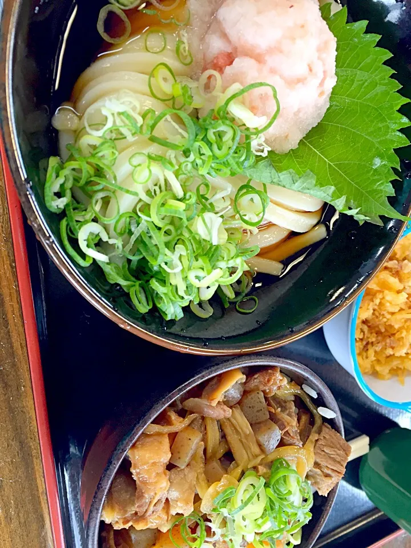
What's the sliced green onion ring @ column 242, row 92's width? The true width of the sliced green onion ring @ column 242, row 92 is 25 mm.
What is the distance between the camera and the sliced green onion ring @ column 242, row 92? From the lens, the sliced green onion ring @ column 242, row 92 is about 290 mm away.
